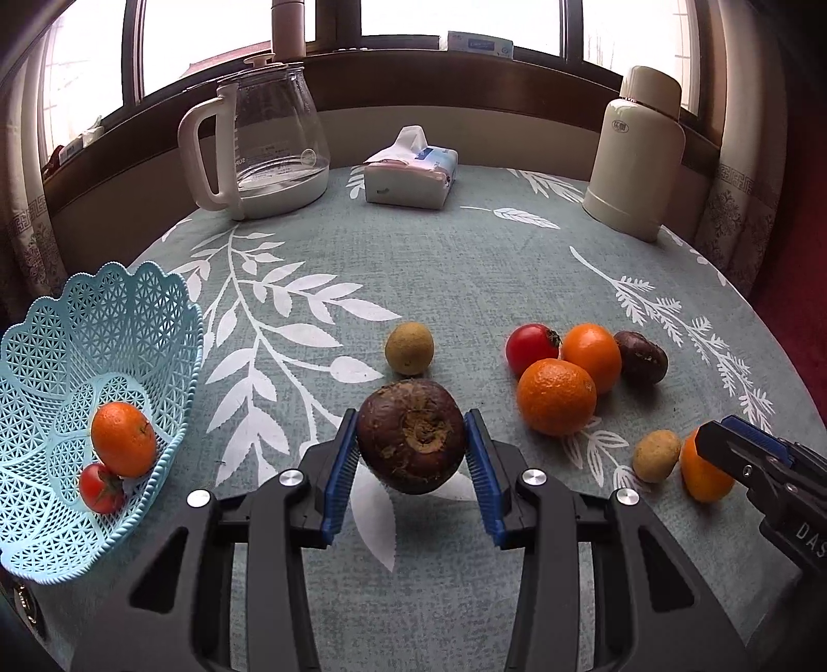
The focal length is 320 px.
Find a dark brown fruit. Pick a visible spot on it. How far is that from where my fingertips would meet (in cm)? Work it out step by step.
Where the fingertips would meet: at (409, 422), depth ≈ 13.1 cm
Dark brown fruit: at (409, 425), depth ≈ 10.6 cm
Ahead = object depth − fingertip depth = 10.6 − 13.1 = -2.5 cm
Right of the fingertips ≈ 0.0 cm
Down from the fingertips ≈ -0.5 cm
Total distance = √(ahead² + right² + down²) = √((-2.5)² + 0.0² + (-0.5)²) = 2.5 cm
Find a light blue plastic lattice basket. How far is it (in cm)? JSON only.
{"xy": [150, 323], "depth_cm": 16.0}
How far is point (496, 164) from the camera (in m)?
0.539
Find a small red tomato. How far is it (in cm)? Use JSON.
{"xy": [532, 344], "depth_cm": 15.9}
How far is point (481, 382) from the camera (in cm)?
17.0
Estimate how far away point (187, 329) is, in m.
0.146
